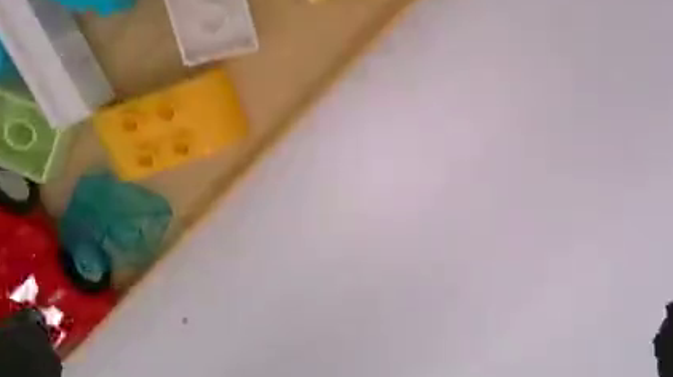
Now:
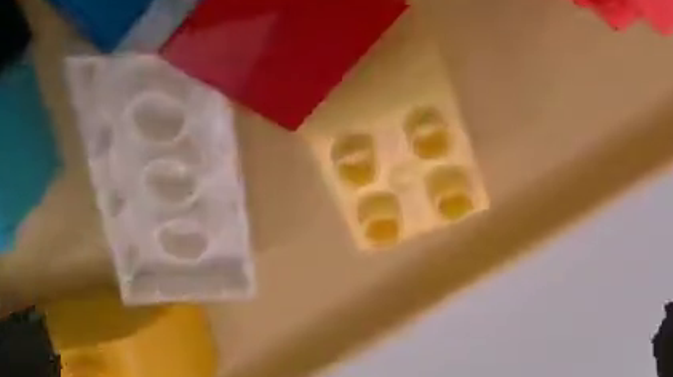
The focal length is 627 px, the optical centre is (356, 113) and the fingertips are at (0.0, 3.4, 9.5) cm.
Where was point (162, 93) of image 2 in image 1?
out of view
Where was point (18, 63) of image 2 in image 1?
out of view
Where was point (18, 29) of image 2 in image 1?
out of view
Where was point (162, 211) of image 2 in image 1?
[198, 3]
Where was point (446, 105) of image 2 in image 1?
out of view
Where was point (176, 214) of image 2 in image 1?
[206, 4]
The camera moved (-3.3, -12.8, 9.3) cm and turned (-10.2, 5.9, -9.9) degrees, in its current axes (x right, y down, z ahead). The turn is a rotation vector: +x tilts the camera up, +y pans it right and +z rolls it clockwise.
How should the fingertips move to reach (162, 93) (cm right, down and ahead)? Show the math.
In image 1: out of view, so can't triangulate
Depth ≈ 13.4 cm
Right of the camera = (x - centre x) · depth / focal length = (162 - 356) · 13.4 / 627 = -4.1 cm
Down from the camera = (y - centre y) · depth / focal length = (93 - 113) · 13.4 / 627 = -0.4 cm
Offset = (right, down, depth) - fingertips = (-4.1, -0.4, 13.4) - (0.0, 3.4, 9.5) = (-4.1, -3.8, 3.9) cm
Between the fingers? no
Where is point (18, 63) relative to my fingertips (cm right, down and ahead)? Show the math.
In image 1: out of view, so can't triangulate
Depth ≈ 13.0 cm
Right of the camera = (x - centre x) · depth / focal length = (18 - 356) · 13.0 / 627 = -7.0 cm
Down from the camera = (y - centre y) · depth / focal length = (63 - 113) · 13.0 / 627 = -1.0 cm
Offset = (right, down, depth) - fingertips = (-7.0, -1.0, 13.0) - (0.0, 3.4, 9.5) = (-7.0, -4.4, 3.5) cm
Between the fingers? no
